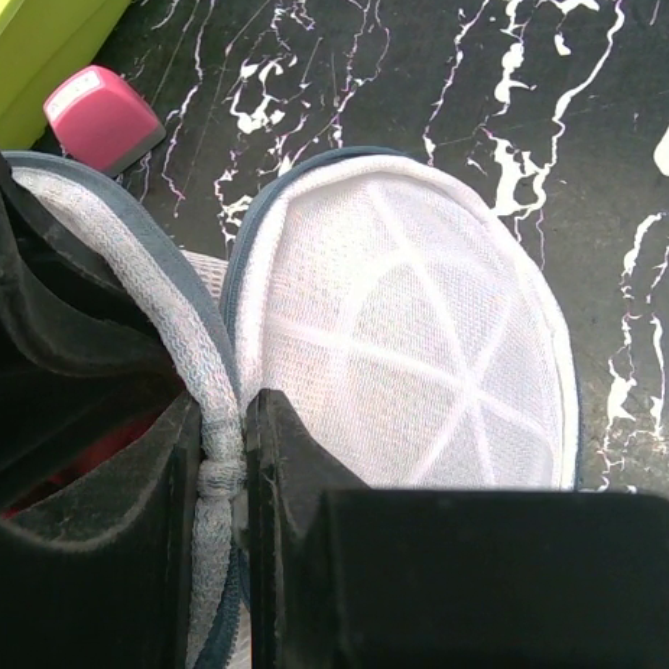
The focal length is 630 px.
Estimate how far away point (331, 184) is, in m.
0.18
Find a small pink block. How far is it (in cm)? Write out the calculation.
Pixel: (106, 126)
Edge pixels: (67, 79), (134, 161)
Size in the image = sqrt((134 - 67)^2 + (161 - 79)^2) = 106 px
Actual size: about 5.2 cm
Depth = focal length * actual size / size in the image = 630 * 5.2 / 106 = 30.9 cm
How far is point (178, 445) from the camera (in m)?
0.10
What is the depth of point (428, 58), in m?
0.29
